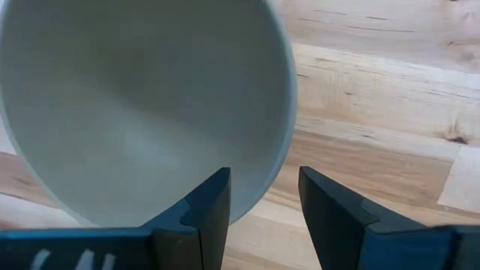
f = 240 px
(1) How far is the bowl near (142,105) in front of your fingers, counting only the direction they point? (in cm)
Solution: 7.6 centimeters.
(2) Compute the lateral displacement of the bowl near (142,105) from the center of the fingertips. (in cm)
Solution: Left: 8.4 centimeters.
